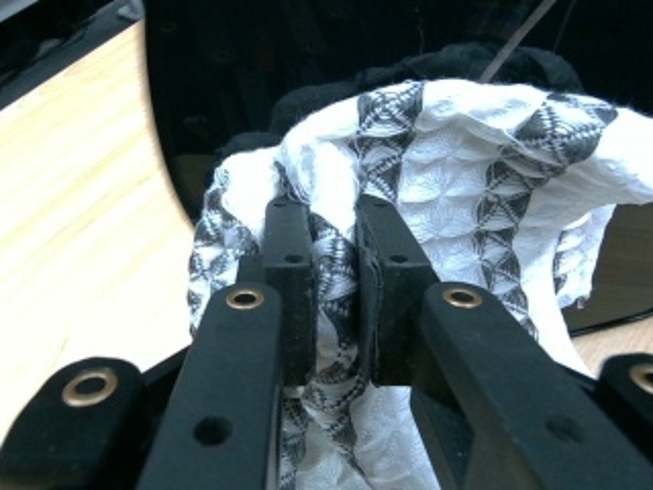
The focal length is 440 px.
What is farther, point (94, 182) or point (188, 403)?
point (94, 182)

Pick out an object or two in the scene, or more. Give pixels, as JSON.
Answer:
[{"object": "cloth", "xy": [476, 182]}, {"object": "plate", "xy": [211, 92]}]

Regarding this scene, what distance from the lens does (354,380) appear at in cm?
9.2

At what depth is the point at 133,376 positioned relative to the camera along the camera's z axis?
59mm

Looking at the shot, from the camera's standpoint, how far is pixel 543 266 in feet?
0.41

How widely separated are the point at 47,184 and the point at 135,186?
2.66 inches

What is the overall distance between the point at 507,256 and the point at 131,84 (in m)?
0.33

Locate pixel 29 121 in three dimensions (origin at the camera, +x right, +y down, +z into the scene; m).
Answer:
(-0.235, -0.098, 0.332)

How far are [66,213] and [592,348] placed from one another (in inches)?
11.23

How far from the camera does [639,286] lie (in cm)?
19.3

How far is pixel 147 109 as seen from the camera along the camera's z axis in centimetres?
32.0

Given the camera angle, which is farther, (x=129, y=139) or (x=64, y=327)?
(x=129, y=139)

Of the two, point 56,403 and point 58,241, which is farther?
point 58,241

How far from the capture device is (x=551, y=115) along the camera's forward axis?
9.9cm

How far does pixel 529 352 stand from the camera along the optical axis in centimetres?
6.2

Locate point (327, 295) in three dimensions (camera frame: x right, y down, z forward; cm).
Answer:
(0.0, 1.1, 9.4)

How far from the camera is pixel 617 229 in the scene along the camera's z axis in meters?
0.21
